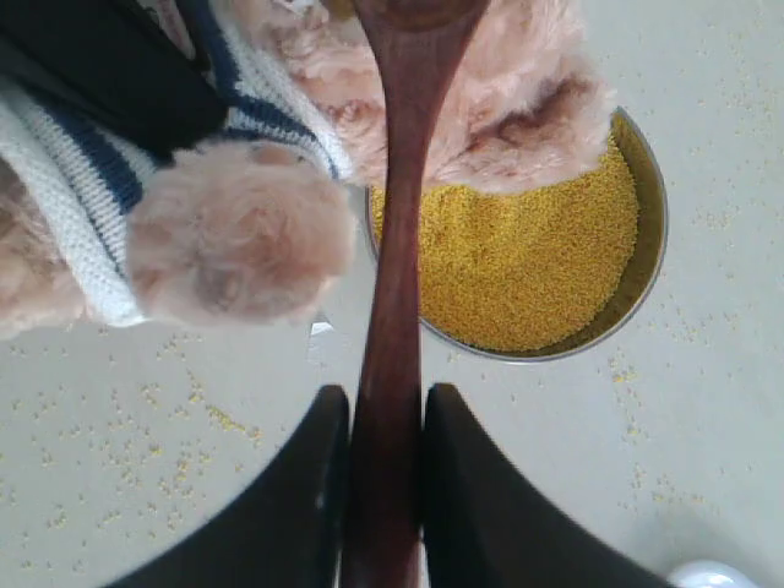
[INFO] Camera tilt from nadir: 10°
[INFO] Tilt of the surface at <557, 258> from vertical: 85°
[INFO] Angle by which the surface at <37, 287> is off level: 38°
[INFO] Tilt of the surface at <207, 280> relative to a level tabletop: 31°
